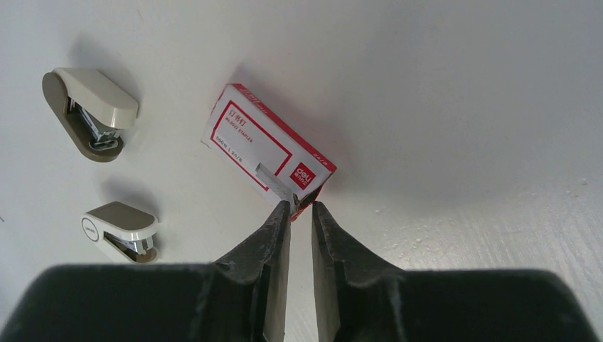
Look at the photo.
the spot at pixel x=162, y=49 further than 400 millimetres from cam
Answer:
No
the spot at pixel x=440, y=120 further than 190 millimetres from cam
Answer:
No
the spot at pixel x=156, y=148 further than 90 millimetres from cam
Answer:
Yes
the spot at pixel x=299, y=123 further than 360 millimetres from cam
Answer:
No
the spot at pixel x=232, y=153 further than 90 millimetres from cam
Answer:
Yes
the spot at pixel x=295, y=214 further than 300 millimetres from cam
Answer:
No
